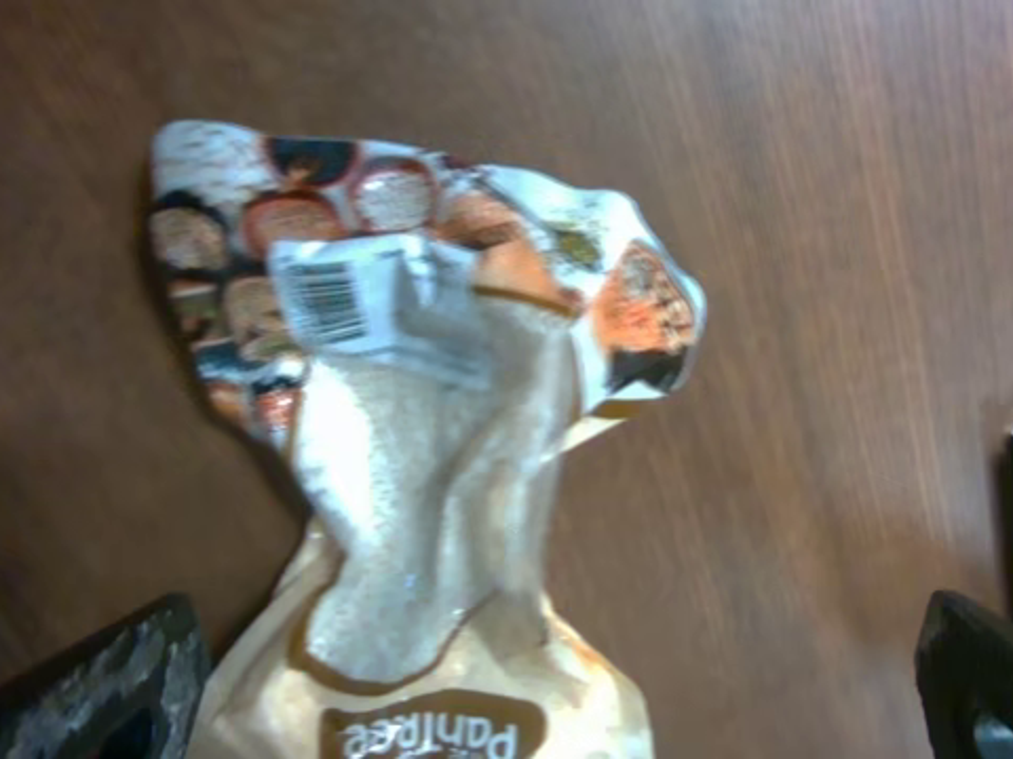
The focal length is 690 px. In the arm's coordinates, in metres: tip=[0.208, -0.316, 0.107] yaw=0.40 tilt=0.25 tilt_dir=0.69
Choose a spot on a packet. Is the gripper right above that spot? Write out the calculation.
Packet: pixel (437, 306)
Where the gripper would land: (490, 408)
Error right in the image: about -0.011 m
Error up in the image: about 0.026 m
Image right, in the arm's axes = (cos(yaw), sin(yaw)) = (cos(0.40), sin(0.40)) = (0.921, 0.389)
Image up, in the arm's axes = (-sin(yaw), cos(yaw)) = (-0.389, 0.921)
Move = error right * image right + error up * image up = -0.011 * (0.921, 0.389) + 0.026 * (-0.389, 0.921) = (-0.020, 0.020) m
Goal = tip + move = (0.208, -0.316) + (-0.020, 0.020) = (0.188, -0.296) m
Length of the move = sqrt((-0.020)^2 + 0.020^2) = 0.028 m
Lined up (within 0.02 m)? 0.028 >= 0.02, so no
